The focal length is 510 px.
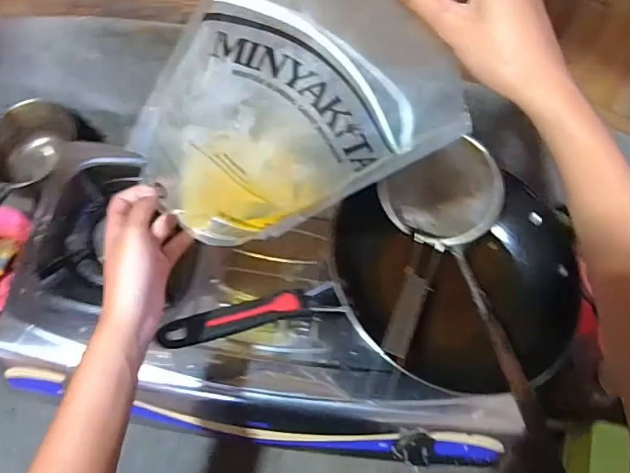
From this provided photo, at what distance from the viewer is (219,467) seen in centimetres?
62.6

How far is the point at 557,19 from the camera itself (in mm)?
520

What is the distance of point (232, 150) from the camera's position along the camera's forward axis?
15.04 inches

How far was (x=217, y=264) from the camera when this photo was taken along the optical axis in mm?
635

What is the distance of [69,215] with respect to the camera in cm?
63.7

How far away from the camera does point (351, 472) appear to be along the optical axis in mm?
638
